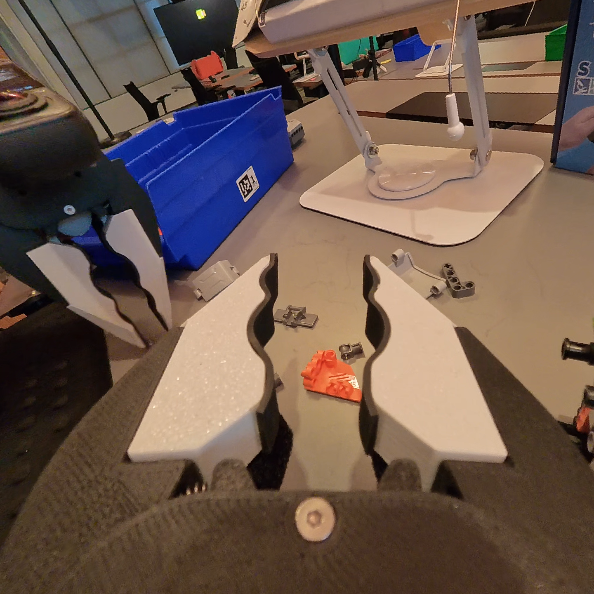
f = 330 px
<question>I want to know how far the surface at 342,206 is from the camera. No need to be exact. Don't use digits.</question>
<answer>Fourteen inches</answer>
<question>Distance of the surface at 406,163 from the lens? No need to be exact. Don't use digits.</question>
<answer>Fifteen inches</answer>
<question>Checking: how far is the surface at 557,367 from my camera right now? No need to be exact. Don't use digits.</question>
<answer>Seven inches</answer>
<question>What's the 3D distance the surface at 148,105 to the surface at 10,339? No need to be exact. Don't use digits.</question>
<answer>Two hundred eighteen inches</answer>
